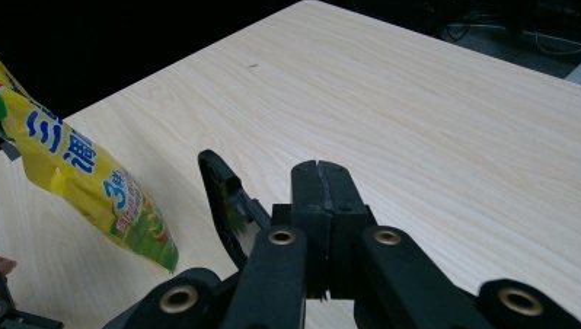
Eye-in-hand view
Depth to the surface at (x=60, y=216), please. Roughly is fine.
Maybe 32 centimeters.
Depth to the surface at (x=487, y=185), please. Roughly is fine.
Maybe 29 centimeters.
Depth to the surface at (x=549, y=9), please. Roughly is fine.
Maybe 163 centimeters.
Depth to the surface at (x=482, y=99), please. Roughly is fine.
Maybe 37 centimeters.
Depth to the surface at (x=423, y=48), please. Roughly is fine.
Maybe 45 centimeters.
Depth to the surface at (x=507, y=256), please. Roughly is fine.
Maybe 25 centimeters.
